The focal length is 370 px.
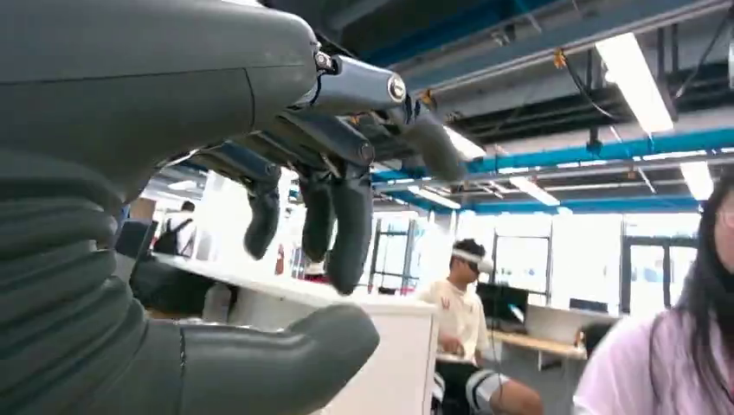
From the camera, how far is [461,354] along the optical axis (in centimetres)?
209.2

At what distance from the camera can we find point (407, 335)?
52.2 centimetres

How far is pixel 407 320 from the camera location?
52.3 cm
